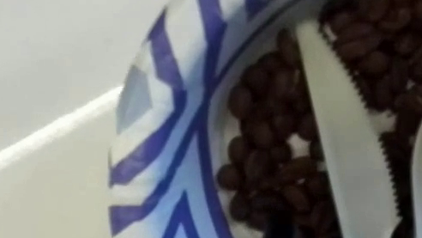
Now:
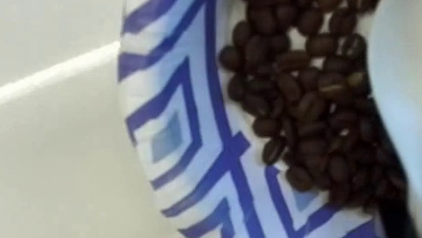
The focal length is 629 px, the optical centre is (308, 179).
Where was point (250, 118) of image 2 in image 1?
[258, 234]
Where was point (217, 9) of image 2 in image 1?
[209, 132]
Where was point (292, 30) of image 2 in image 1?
[292, 137]
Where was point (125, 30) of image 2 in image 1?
[113, 181]
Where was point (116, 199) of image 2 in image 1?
out of view
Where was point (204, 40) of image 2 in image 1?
[199, 167]
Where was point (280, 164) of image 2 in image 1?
out of view
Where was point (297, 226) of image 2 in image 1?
out of view
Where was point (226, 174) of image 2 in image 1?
out of view
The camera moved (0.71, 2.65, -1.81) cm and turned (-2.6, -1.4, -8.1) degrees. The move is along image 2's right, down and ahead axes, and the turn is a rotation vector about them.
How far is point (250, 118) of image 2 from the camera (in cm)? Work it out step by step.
In image 1: (258, 234)
Lens distortion: small
Without the rotation = (258, 234) rotated by (2.6, 1.4, 8.1) degrees = (268, 199)
Disparity in y = 199 - 118 = 81 px
Pixels from centre = 199 - 179 = 20 px
Depth = (focal length * move down - pixels from centre * move ahead) / disparity = (629 * 2.65 - 20 * (-1.81)) / 81 = (1666.85 - (-36.2)) / 81 = 1703.05 / 81 = 21.0 cm
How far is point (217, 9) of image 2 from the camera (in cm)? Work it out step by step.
In image 1: (209, 132)
Lens distortion: small
Without the rotation = (209, 132) rotated by (2.6, 1.4, 8.1) degrees = (234, 91)
Disparity in y = 91 - 9 = 82 px
Pixels from centre = 91 - 179 = -88 px
Depth = (focal length * move down - pixels from centre * move ahead) / disparity = (629 * 2.65 - (-88) * (-1.81)) / 82 = (1666.85 - 159.28) / 82 = 1507.57 / 82 = 18.4 cm
